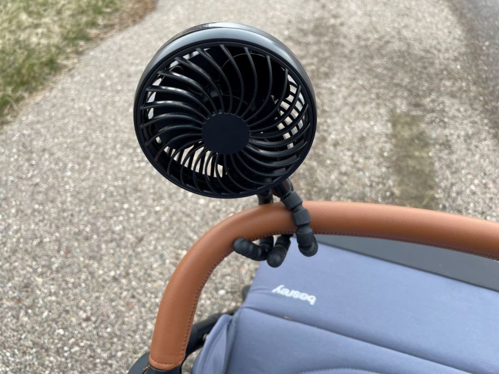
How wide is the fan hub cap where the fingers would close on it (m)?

The fan hub cap: about 0.035 m.

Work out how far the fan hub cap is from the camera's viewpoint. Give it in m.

Depth: 0.440 m.

